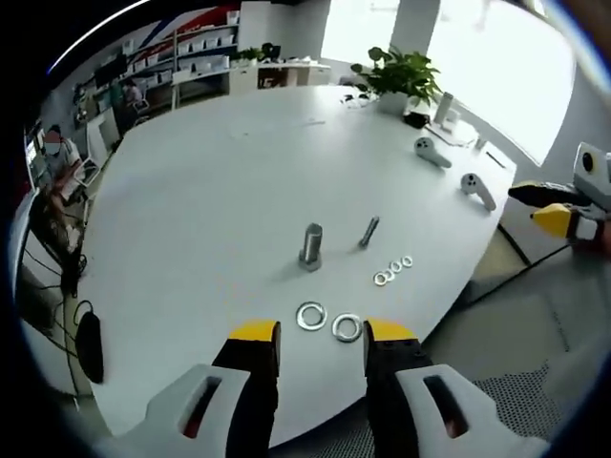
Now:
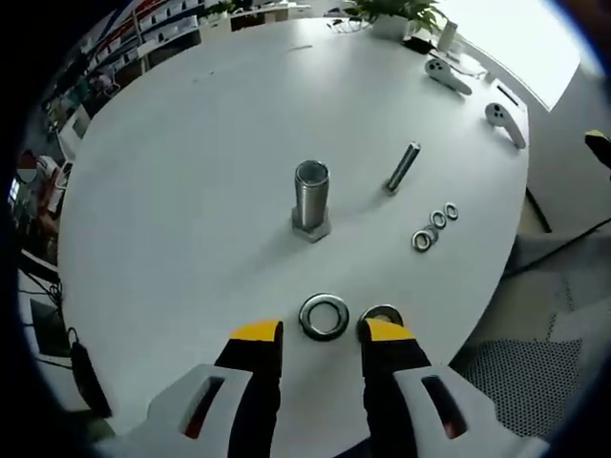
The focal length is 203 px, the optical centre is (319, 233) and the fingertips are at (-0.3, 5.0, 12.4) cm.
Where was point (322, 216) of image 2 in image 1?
[316, 256]
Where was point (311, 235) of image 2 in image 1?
[309, 266]
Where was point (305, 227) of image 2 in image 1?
[307, 261]
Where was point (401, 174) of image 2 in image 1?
[368, 236]
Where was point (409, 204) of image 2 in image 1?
[375, 255]
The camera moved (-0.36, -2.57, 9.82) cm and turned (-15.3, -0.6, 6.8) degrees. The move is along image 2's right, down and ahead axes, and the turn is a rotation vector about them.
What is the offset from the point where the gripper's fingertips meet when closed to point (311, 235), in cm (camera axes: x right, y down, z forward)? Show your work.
Match in image 1: (309, 266)
Lens distortion: too large to triangulate
Depth by eye: about 15.6 cm
Right of the camera = (x - centre x) * depth / focal length = (311 - 319) * 15.6 / 203 = -0.6 cm
Down from the camera = (y - centre y) * depth / focal length = (235 - 233) * 15.6 / 203 = 0.2 cm
From the fingertips = (right, down, depth) - fingertips = (-0.6, 0.2, 15.6) - (-0.3, 5.0, 12.4) = (-0.3, -4.8, 3.2) cm
Between the fingers? no
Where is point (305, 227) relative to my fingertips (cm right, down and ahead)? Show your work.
Match in image 1: (307, 261)
Lens distortion: small
Corrected for the turn = (307, 261) rotated by (15.3, 0.6, -6.8) degrees = (309, 208)
Parallax in y = 208 - 227 = -19 px
Pixels from centre = 208 - 233 = -25 px
Depth = (focal length * move down - pixels from centre * move ahead) / parallax = (203 * (-2.57) - (-25) * 9.82) / (-19) = (-521.71 - (-245.5)) / (-19) = -276.21 / (-19) = 14.5 cm
Right of the camera = (x - centre x) * depth / focal length = (305 - 319) * 14.5 / 203 = -1.0 cm
Down from the camera = (y - centre y) * depth / focal length = (227 - 233) * 14.5 / 203 = -0.4 cm
From the fingertips = (right, down, depth) - fingertips = (-1.0, -0.4, 14.5) - (-0.3, 5.0, 12.4) = (-0.7, -5.4, 2.1) cm
Between the fingers? no
